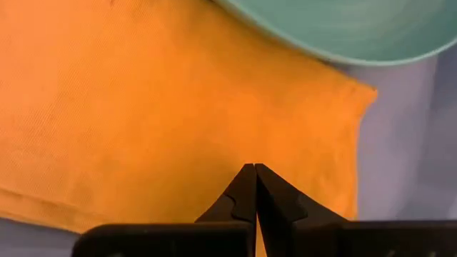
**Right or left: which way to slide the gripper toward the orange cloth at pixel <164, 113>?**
left

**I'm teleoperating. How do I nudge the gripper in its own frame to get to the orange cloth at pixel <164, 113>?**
4.2 cm to the left; 2.5 cm up; 1.0 cm forward

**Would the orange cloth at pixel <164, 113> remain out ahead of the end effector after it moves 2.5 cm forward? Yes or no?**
no

